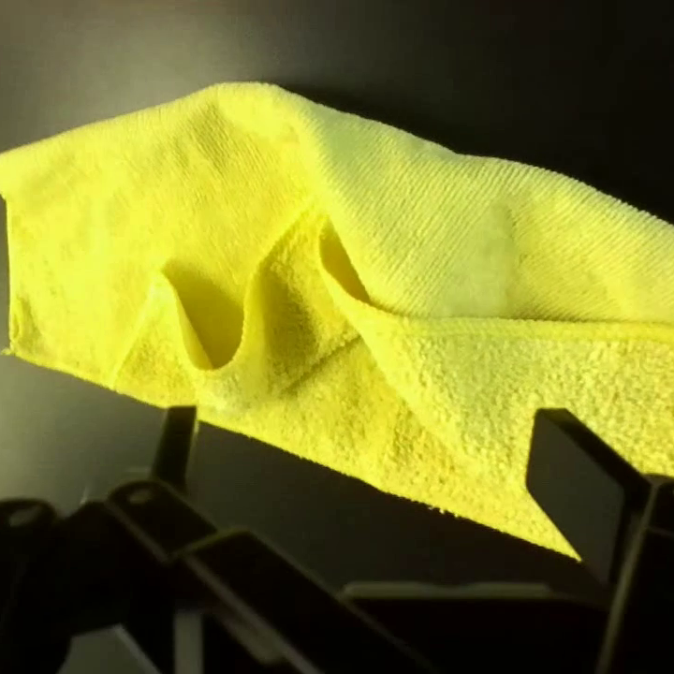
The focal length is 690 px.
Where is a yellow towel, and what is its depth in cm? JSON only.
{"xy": [329, 272], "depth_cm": 22.1}
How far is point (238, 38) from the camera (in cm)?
25.6
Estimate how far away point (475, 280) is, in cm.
20.6
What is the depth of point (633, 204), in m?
0.203
